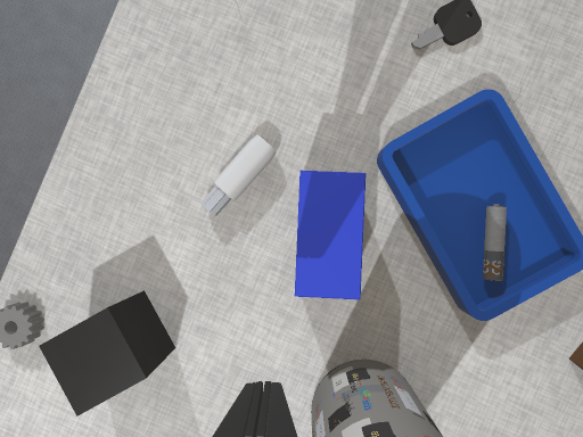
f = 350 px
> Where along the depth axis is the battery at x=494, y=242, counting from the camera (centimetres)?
20.4 centimetres
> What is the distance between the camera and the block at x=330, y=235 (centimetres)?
17.6 centimetres
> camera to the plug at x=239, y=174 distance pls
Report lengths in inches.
8.1 inches
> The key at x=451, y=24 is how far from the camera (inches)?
8.4 inches
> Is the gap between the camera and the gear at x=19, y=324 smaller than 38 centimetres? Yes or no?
yes
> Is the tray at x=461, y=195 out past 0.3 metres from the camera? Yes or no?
no
